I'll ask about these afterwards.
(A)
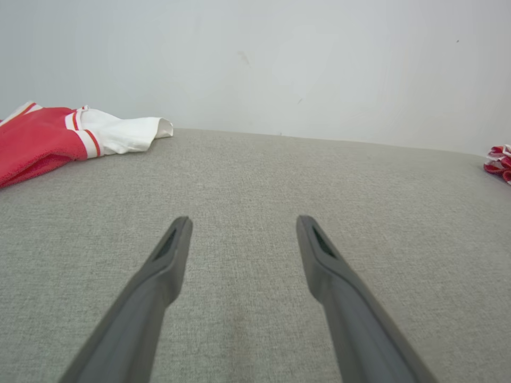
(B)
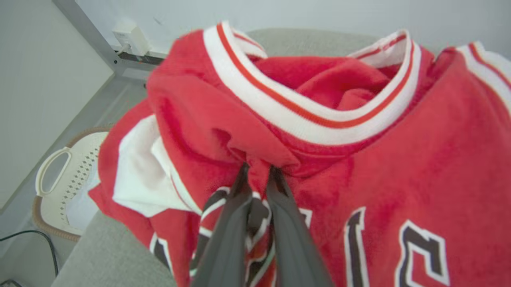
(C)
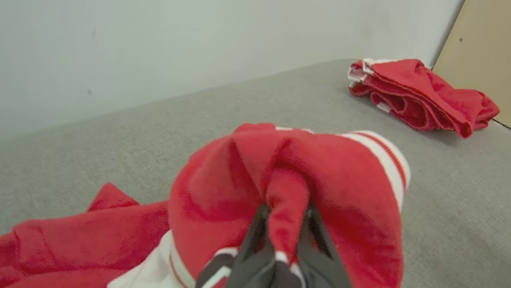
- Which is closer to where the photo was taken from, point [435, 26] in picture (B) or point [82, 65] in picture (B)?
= point [435, 26] in picture (B)
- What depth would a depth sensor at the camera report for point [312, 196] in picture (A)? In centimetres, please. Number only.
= 27
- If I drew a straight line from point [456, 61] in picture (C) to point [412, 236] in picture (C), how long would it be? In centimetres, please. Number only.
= 131
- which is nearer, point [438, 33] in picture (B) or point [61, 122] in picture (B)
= point [438, 33] in picture (B)
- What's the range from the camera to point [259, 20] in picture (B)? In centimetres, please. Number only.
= 51
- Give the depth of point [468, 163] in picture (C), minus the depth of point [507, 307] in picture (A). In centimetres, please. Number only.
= 15
